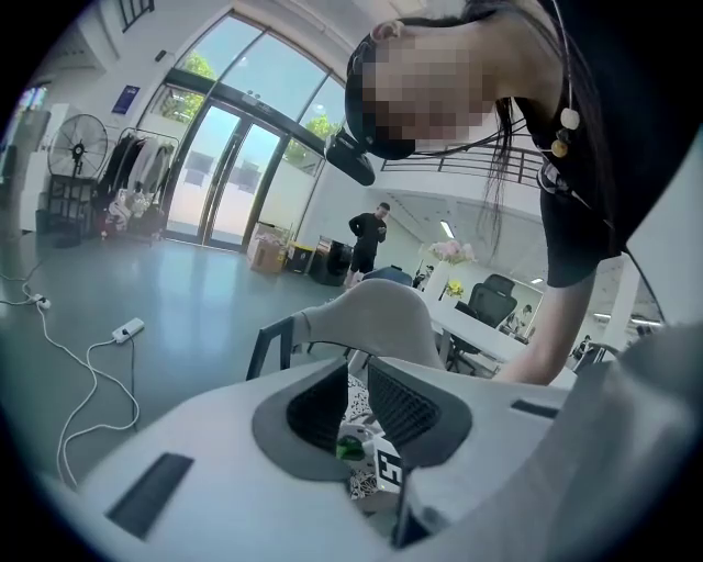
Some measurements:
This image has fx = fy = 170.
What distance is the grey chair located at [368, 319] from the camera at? Depth: 0.527 metres.
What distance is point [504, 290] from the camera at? Depth: 1.250 metres.
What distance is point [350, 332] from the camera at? Depth: 0.518 metres.
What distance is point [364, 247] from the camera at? Depth: 2.640 metres.
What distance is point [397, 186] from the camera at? Depth: 3.194 metres.
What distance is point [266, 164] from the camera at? Depth: 2.418 metres.
